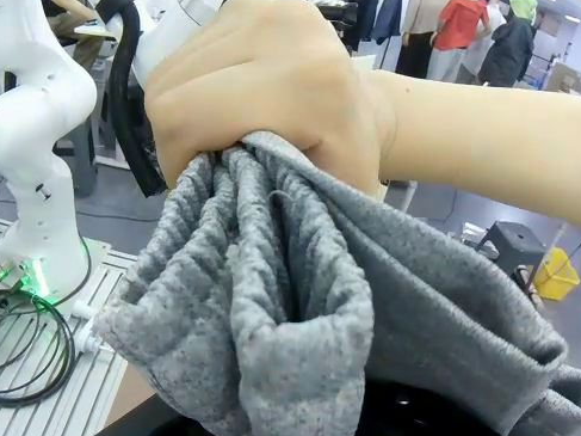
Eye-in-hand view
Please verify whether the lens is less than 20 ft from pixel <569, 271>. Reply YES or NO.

YES

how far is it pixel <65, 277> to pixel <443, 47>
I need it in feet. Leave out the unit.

12.0

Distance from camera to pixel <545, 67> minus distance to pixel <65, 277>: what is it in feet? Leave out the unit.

13.7

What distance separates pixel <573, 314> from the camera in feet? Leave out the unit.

7.0

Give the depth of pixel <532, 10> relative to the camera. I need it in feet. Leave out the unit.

9.9

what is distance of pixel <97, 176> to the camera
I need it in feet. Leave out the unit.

8.2

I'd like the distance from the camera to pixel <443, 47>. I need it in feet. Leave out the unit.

11.4

